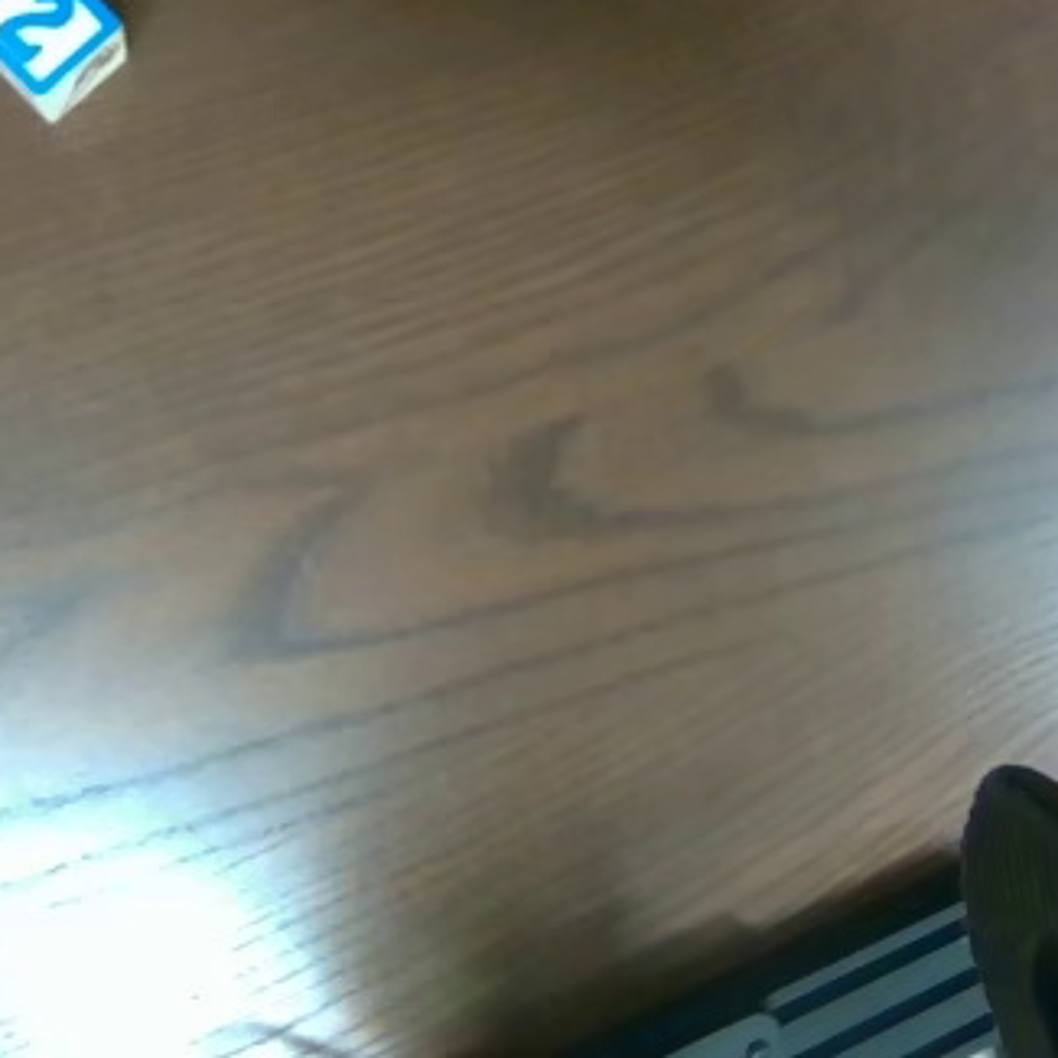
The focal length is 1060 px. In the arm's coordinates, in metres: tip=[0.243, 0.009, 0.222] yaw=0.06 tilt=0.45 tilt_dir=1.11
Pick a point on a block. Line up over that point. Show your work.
Block: at (37, 17)
Spot straight below the gripper: (260, 550)
Gap right in the picture ~ -0.059 m
Gap up in the picture ~ 0.142 m
Picture right, in the arm's axes = (cos(yaw), sin(yaw)) = (cos(0.06), sin(0.06)) = (0.998, 0.060)
Picture up, in the arm's axes = (-sin(yaw), cos(yaw)) = (-0.060, 0.998)
Move = gap right * picture right + gap up * picture up = -0.059 * (0.998, 0.060) + 0.142 * (-0.060, 0.998) = (-0.067, 0.138) m
Goal = tip + move = (0.243, 0.009) + (-0.067, 0.138) = (0.176, 0.147) m
Distance to move = sqrt((-0.067)**2 + 0.138**2) = 0.153 m
Already lined up (within 0.02 m)? 0.153 >= 0.02, so no
